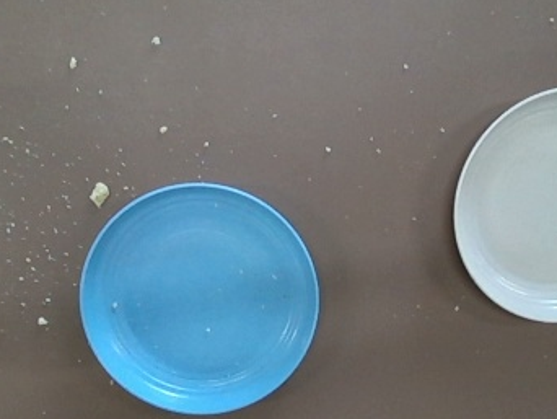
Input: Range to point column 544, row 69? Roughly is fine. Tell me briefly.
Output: 544 millimetres from the camera.
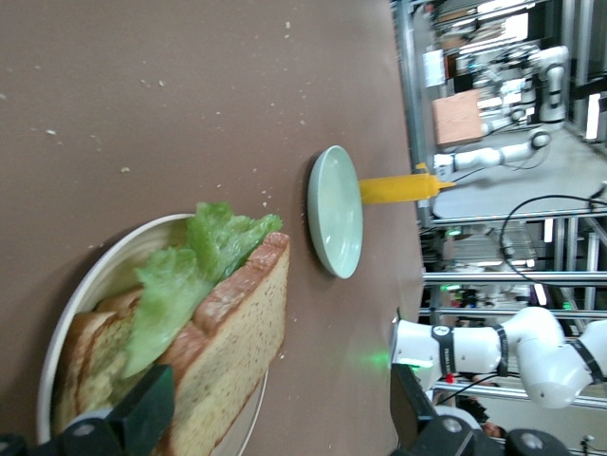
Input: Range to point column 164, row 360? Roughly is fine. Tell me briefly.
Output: 184 millimetres from the camera.
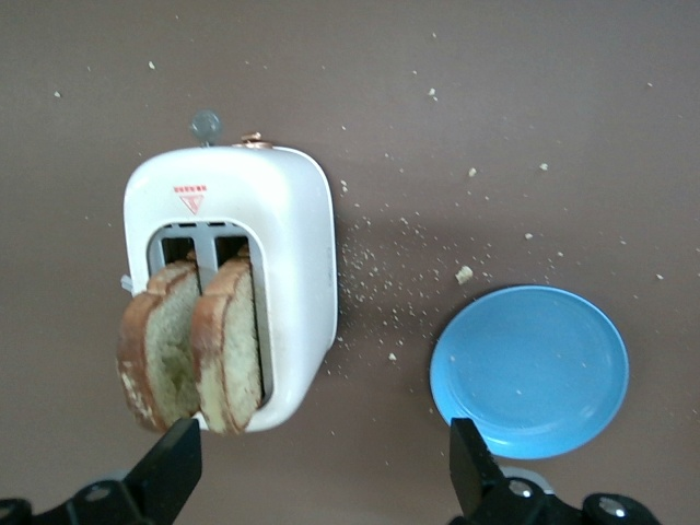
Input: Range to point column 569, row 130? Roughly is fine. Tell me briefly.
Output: 403 millimetres from the camera.
